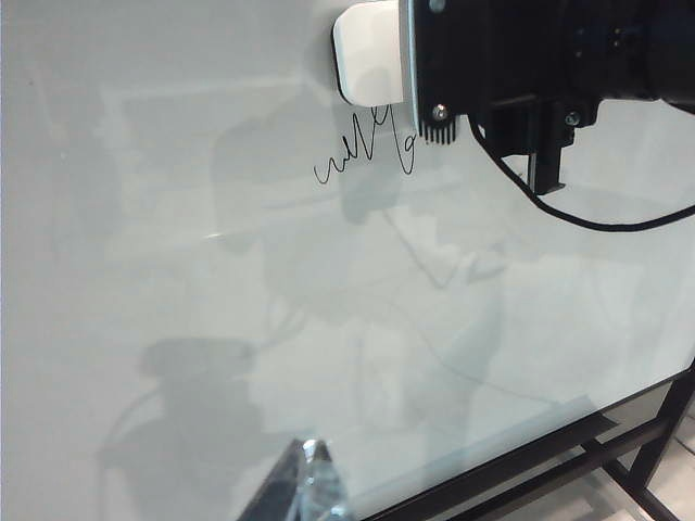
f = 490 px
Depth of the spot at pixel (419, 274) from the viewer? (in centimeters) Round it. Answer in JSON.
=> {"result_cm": 47}
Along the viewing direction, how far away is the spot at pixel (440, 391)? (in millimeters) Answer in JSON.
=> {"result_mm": 563}
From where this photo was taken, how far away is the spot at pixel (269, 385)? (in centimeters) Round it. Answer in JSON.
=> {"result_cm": 45}
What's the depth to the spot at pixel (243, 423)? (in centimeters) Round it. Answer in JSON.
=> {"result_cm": 45}
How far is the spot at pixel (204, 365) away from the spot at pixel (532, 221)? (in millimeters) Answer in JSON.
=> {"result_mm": 342}
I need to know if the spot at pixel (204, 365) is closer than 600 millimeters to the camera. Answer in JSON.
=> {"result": true}
